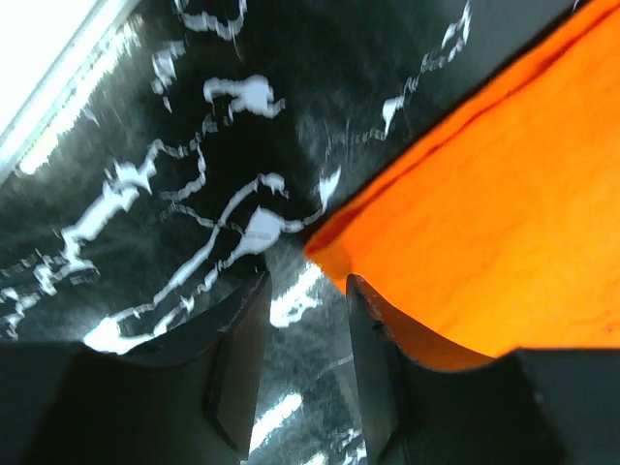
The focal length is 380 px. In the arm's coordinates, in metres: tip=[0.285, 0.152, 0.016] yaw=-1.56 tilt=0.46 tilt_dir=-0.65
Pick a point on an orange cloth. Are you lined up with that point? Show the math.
Orange cloth: at (485, 234)
Going straight down, the gripper lands at: (301, 274)
Offset right in the picture ≈ 0.084 m
Offset up in the picture ≈ 0.008 m
Picture right, in the arm's axes = (cos(yaw), sin(yaw)) = (cos(-1.56), sin(-1.56)) = (0.011, -1.000)
Picture up, in the arm's axes = (-sin(yaw), cos(yaw)) = (1.000, 0.011)
Move = offset right × picture right + offset up × picture up = 0.084 × (0.011, -1.000) + 0.008 × (1.000, 0.011) = (0.009, -0.084) m
Goal = tip + move = (0.285, 0.152) + (0.009, -0.084) = (0.294, 0.068) m
Length of the move = √(0.009² + (-0.084)²) = 0.084 m
Lined up (within 0.02 m)? 0.084 ≥ 0.02, so no
